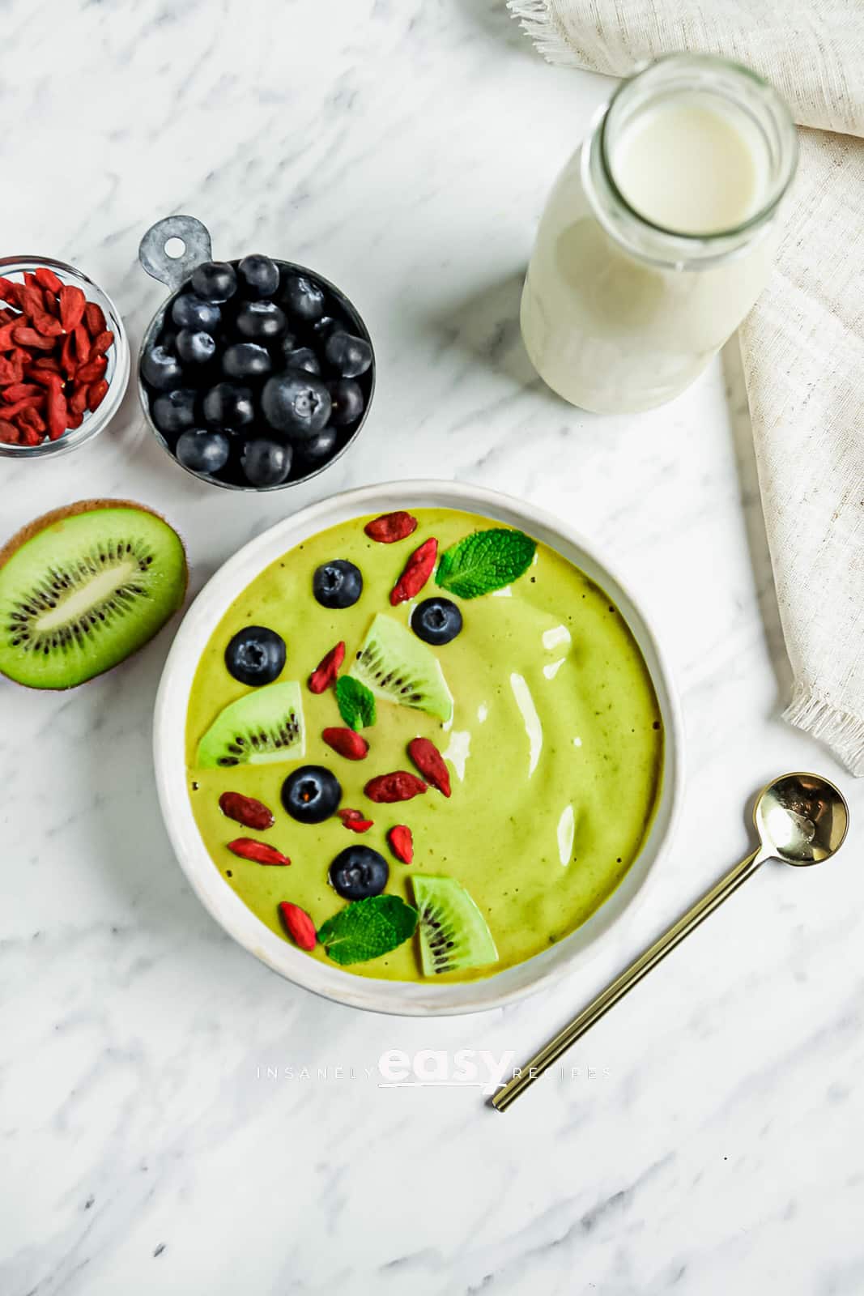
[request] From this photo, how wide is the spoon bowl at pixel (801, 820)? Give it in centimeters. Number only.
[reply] 2.8
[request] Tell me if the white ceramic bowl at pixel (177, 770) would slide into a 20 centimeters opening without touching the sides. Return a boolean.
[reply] True
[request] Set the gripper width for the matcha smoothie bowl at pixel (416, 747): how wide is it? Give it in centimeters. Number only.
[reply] 15.1
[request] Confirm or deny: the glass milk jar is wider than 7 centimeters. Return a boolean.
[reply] False
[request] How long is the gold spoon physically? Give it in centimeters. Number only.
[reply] 14.2
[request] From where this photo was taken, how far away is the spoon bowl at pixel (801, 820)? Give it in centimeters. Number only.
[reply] 49.6
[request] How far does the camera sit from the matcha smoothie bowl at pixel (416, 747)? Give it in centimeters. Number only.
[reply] 46.2
